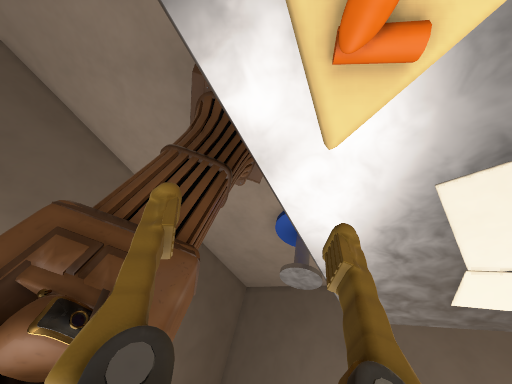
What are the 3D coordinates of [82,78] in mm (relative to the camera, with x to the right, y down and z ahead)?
(-1040, -680, 1172)

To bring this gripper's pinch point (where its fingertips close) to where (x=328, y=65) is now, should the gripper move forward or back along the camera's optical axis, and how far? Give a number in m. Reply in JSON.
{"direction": "forward", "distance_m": 0.058}

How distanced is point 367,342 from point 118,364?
0.07 metres

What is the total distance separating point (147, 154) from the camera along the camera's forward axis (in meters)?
1.44

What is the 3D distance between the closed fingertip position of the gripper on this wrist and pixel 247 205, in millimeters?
1402

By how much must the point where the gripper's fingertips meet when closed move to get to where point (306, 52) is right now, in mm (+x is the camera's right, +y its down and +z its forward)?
(49, -158, 59)

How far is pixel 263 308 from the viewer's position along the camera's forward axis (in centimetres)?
215.5

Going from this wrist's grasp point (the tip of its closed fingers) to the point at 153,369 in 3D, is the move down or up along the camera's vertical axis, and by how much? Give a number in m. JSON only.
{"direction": "down", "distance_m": 0.020}

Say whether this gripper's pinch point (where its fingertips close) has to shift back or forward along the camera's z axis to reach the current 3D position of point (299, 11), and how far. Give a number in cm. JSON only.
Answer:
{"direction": "forward", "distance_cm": 4.1}

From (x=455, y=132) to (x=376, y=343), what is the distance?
31.0 cm

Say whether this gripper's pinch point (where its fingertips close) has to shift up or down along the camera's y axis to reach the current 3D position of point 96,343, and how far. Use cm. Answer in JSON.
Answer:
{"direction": "down", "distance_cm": 1.7}

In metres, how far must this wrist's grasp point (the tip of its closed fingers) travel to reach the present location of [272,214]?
1.41

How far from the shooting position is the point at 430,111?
0.794ft

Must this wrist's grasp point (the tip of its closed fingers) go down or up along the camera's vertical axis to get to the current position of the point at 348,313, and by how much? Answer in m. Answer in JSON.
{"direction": "down", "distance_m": 0.033}

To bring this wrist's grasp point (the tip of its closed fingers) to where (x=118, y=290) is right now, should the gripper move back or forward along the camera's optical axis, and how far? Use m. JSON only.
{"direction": "back", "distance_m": 0.075}

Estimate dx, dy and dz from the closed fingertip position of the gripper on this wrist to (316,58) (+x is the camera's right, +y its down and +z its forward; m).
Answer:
(0.059, -0.151, 0.058)

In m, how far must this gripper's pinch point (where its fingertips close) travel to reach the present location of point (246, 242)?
1.78

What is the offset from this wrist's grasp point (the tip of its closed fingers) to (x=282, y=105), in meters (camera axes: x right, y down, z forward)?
(0.037, -0.143, 0.144)

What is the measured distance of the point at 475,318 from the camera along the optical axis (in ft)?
1.61

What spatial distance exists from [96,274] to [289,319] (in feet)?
6.75
